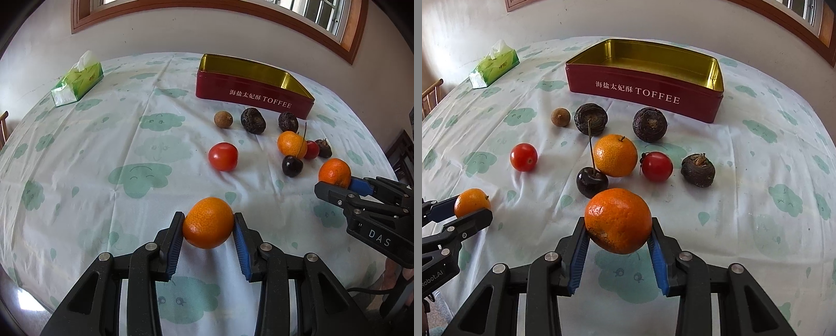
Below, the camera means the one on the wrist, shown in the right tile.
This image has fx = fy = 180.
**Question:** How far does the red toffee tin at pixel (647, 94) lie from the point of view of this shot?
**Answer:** The red toffee tin at pixel (647, 94) sits about 22.6cm away.

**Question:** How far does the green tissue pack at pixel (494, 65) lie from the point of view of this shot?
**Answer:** The green tissue pack at pixel (494, 65) sits about 31.4cm away.

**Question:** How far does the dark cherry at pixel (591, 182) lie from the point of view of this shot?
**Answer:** The dark cherry at pixel (591, 182) sits about 14.5cm away.

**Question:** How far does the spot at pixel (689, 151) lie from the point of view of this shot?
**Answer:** The spot at pixel (689, 151) sits about 19.5cm away.

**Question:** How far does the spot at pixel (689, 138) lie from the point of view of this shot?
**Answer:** The spot at pixel (689, 138) sits about 20.7cm away.

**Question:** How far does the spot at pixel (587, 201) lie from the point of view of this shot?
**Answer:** The spot at pixel (587, 201) sits about 15.6cm away.

